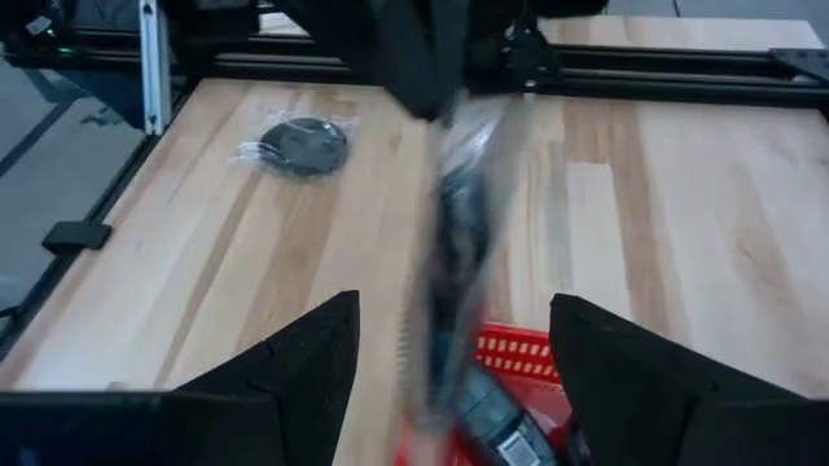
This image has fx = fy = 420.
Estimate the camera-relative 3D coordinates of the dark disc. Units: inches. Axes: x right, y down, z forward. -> (-4.6, -3.9, 17.6)
